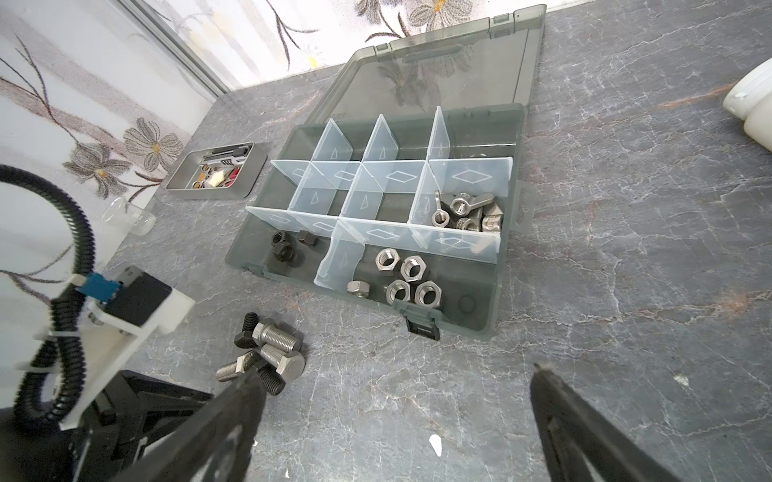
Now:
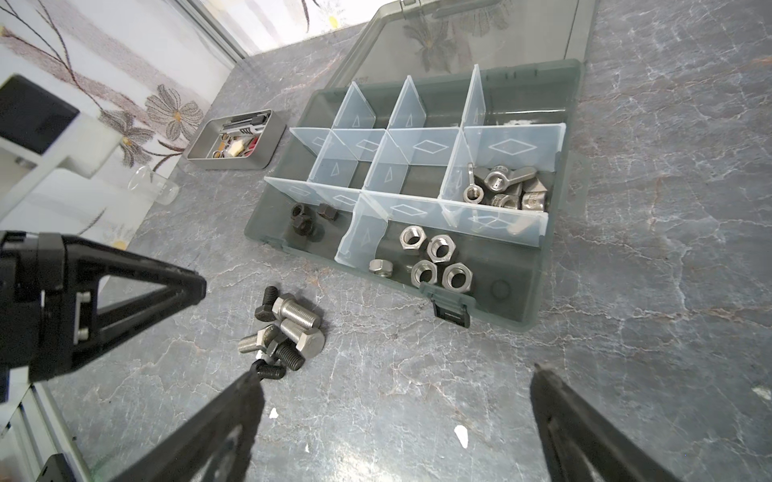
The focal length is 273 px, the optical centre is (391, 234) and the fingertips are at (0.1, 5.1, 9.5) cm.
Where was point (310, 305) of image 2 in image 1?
[290, 329]
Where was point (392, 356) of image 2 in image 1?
[370, 374]
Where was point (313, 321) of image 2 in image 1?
[293, 344]
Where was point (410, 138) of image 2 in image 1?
[383, 169]
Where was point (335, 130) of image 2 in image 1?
[315, 162]
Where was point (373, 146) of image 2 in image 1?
[350, 176]
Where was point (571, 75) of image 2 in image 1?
[518, 116]
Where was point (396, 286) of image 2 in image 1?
[373, 305]
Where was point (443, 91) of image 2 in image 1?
[412, 127]
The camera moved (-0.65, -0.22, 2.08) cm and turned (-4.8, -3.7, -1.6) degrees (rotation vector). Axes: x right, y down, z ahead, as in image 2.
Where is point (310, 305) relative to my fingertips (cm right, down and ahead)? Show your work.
In image 1: (290, 329)
Lens distortion: small
Without the rotation = (290, 329) rotated by (4.8, 3.7, 1.6) degrees = (310, 300)
Disparity in y = 300 - 305 = -5 px, too small to triangulate
Estimated depth ~ 29.3 cm
Right of the camera ~ -8.8 cm
Down from the camera ~ 7.2 cm
From the fingertips = (right, down, depth) - fingertips = (-8.8, 7.2, 29.3) - (0.1, 5.1, 9.5) = (-8.9, 2.1, 19.8) cm
Is that point where the fingertips would close? no
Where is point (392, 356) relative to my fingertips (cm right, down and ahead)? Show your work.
In image 1: (370, 374)
Lens distortion: small, but non-square pixels can throw off triangulation
Estimated depth ~ 23.3 cm
Right of the camera ~ 0.0 cm
Down from the camera ~ 9.8 cm
From the fingertips = (right, down, depth) - fingertips = (0.0, 9.8, 23.3) - (0.1, 5.1, 9.5) = (-0.1, 4.7, 13.8) cm
Is that point where the fingertips would close? no
